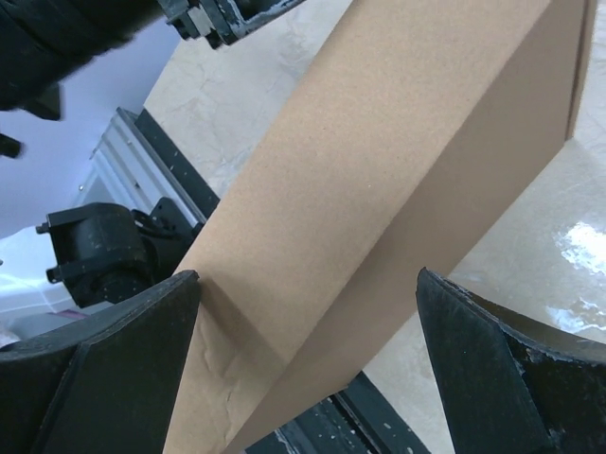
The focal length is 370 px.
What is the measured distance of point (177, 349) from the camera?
124 mm

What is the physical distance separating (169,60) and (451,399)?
1.817 feet

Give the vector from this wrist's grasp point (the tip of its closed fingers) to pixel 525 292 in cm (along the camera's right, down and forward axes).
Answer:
(15.5, 2.5, 11.4)

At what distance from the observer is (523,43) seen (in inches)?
4.43

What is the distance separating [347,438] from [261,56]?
0.404m

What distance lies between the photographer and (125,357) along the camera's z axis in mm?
90

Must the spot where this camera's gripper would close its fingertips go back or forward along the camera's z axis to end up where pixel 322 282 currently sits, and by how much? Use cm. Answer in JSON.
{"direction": "back", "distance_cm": 1.9}

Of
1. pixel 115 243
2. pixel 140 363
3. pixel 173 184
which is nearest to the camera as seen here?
pixel 140 363

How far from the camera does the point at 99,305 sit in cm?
34.3

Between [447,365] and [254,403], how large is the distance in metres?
0.073

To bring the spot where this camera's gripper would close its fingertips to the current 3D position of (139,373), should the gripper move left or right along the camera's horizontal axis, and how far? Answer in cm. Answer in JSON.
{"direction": "left", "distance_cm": 4.4}

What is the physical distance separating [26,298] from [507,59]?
35.1cm

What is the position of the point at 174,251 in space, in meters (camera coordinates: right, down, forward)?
(-0.143, 0.019, 0.392)

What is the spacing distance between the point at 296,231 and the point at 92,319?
0.070 metres

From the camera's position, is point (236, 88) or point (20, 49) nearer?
point (20, 49)

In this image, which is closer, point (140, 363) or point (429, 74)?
point (140, 363)

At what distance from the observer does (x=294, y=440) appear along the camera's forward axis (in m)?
0.340

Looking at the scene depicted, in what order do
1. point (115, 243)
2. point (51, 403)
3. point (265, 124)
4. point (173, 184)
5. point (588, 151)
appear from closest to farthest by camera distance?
point (51, 403)
point (588, 151)
point (115, 243)
point (265, 124)
point (173, 184)

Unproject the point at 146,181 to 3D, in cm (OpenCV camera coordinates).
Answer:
(-22.5, -7.1, 50.8)

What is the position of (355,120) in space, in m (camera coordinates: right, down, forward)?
(0.016, -0.039, 0.129)

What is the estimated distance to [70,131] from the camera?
0.538 metres

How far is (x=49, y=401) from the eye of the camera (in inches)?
2.53

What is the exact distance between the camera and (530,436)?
0.073m

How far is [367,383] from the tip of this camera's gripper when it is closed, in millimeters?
205

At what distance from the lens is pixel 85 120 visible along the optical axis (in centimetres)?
54.0

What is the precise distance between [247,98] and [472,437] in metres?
0.407

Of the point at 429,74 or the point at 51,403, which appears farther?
the point at 429,74
